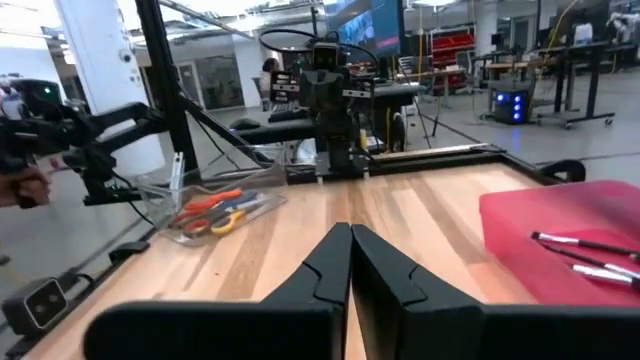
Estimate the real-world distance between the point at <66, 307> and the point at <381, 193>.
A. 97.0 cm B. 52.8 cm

B

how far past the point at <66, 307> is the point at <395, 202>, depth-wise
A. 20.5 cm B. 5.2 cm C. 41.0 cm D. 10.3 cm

A

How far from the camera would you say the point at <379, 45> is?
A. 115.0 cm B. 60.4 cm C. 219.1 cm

A

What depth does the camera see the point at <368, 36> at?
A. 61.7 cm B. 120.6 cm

B

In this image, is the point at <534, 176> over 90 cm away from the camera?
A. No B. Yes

A

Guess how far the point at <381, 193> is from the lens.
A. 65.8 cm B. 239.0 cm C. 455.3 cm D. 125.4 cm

A

